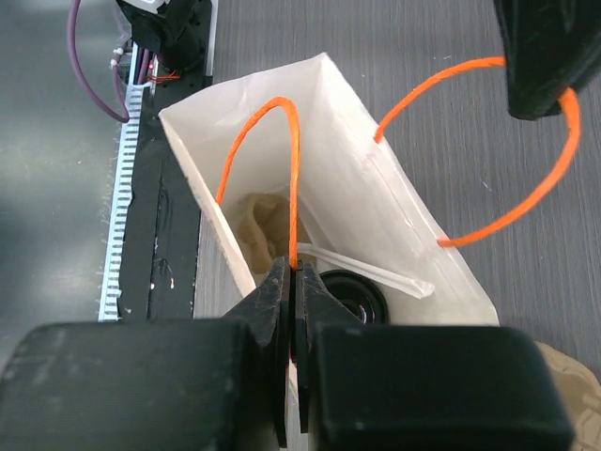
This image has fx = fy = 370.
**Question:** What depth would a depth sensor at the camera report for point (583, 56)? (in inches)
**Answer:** 5.0 inches

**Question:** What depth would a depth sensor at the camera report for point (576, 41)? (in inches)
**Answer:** 5.0 inches

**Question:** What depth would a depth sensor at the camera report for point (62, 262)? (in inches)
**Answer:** 19.7 inches

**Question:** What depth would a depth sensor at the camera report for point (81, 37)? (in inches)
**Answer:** 22.3 inches

